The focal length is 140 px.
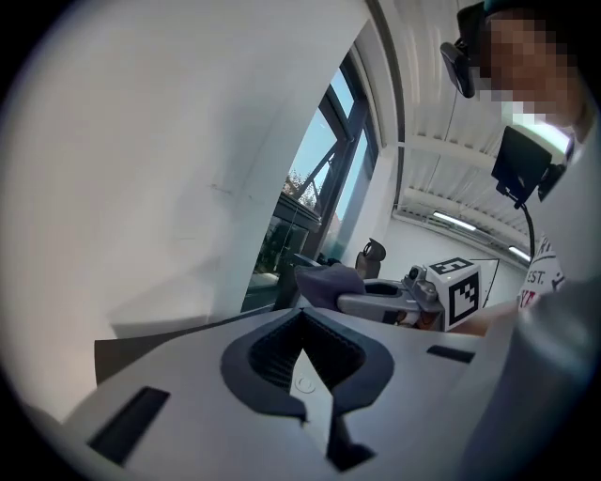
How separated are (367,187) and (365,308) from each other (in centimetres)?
220.8

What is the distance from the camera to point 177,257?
0.643ft

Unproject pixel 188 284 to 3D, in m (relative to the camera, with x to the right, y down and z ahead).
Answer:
(-0.213, 0.083, 0.221)

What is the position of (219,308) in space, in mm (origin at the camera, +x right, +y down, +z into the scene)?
(-195, 163, 292)

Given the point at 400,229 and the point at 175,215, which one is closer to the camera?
the point at 175,215

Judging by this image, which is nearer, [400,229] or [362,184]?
[362,184]

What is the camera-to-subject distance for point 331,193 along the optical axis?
110.7 centimetres

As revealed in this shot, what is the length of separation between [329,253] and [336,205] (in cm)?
85.6

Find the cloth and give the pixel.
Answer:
(328, 282)

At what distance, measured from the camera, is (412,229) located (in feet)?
12.337

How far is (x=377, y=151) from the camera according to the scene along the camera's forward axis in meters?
1.730

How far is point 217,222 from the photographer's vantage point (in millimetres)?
237

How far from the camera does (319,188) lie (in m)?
1.132

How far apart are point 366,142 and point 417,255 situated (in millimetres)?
3714

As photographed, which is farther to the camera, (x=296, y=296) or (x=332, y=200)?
(x=332, y=200)

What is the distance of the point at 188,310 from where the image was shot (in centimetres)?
23.0

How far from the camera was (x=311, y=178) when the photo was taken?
0.999 metres

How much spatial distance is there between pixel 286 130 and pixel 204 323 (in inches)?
19.17
